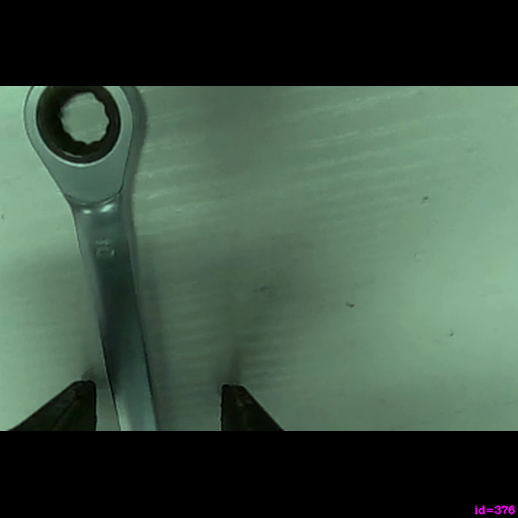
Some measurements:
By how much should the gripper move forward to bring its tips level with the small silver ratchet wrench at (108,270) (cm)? 1.1 centimeters.
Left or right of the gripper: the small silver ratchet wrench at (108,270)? Left.
